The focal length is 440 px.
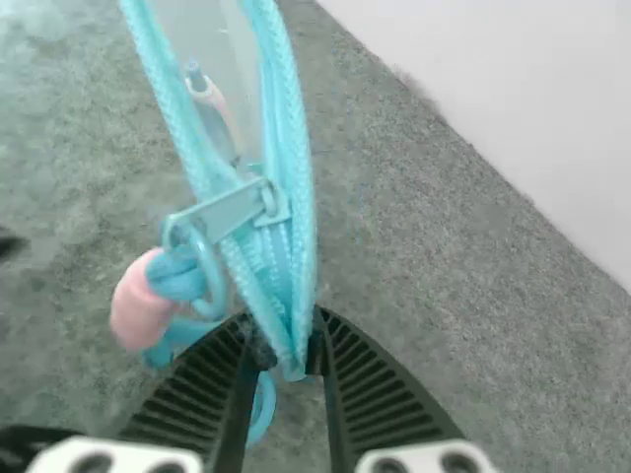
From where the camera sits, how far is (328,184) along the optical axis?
34.7 centimetres

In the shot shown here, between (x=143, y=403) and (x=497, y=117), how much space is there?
1.373ft

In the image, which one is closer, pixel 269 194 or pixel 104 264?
pixel 269 194

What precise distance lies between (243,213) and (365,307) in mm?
219

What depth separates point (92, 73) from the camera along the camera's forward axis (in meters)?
0.317

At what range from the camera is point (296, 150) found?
0.343 ft

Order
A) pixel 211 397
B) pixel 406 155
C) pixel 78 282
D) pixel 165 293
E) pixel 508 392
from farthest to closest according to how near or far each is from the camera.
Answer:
1. pixel 406 155
2. pixel 508 392
3. pixel 78 282
4. pixel 165 293
5. pixel 211 397

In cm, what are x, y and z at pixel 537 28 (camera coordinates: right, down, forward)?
(17.6, -17.3, 36.8)

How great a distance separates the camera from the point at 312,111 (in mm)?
377

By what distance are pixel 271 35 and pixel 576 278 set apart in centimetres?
37.9

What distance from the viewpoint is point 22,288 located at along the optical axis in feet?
0.806

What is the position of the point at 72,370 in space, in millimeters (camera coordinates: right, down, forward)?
(-133, 71, 236)

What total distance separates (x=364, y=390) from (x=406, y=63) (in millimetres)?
410

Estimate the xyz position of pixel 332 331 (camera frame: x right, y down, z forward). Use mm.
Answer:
(2, 25, 120)

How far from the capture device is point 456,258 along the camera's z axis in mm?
356

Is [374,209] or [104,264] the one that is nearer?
[104,264]

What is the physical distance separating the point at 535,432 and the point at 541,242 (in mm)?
165

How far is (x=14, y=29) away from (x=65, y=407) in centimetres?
26.3

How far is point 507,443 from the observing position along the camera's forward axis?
0.976 feet

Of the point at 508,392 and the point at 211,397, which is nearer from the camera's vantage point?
the point at 211,397

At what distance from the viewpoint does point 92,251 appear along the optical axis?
10.45 inches

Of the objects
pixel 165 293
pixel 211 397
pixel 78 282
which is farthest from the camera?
pixel 78 282

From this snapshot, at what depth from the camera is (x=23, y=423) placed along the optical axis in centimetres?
22.0
